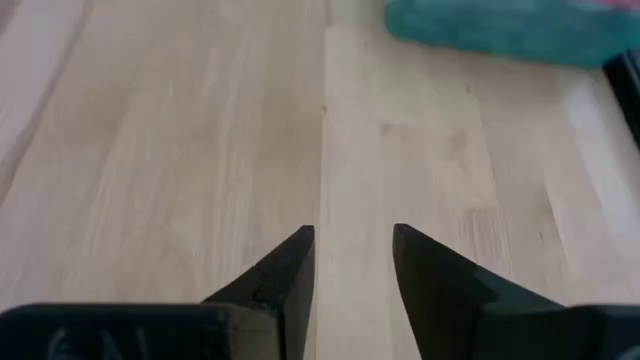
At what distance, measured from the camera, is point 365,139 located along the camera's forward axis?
0.249 meters

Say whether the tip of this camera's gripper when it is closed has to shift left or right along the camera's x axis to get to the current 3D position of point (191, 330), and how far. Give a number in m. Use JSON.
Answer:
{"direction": "left", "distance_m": 0.025}

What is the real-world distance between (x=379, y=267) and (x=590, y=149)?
0.236 metres

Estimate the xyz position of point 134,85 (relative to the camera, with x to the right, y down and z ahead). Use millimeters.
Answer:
(-134, -69, 230)

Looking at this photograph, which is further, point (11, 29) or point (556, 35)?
point (556, 35)

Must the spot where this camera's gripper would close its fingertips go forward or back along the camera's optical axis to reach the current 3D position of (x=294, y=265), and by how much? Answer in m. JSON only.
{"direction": "back", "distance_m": 0.035}

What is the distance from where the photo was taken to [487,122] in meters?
0.279

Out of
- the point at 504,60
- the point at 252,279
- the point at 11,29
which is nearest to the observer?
the point at 252,279

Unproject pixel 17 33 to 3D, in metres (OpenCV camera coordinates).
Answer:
(-0.217, -0.106, 0.229)

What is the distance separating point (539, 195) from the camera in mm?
258

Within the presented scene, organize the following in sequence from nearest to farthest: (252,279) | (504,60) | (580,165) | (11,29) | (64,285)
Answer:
(252,279)
(64,285)
(11,29)
(580,165)
(504,60)

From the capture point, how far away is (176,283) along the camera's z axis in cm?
18.5

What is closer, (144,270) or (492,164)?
(144,270)

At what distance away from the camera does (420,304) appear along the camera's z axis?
8.3 centimetres

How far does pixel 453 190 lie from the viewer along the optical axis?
245mm

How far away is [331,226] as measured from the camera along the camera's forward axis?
0.708ft

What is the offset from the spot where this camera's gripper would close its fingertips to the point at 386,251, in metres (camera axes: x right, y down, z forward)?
(0.033, 0.028, 0.107)

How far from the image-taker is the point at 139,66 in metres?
0.237

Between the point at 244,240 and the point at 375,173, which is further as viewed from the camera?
the point at 375,173

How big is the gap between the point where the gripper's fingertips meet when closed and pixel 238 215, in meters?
0.117

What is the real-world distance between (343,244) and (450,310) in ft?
0.478

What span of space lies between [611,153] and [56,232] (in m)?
0.434

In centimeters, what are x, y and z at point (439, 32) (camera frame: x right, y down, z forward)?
(10.6, -13.4, 28.8)

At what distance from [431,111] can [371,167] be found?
0.081m

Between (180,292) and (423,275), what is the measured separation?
153 mm

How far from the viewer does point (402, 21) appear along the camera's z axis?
28.1cm
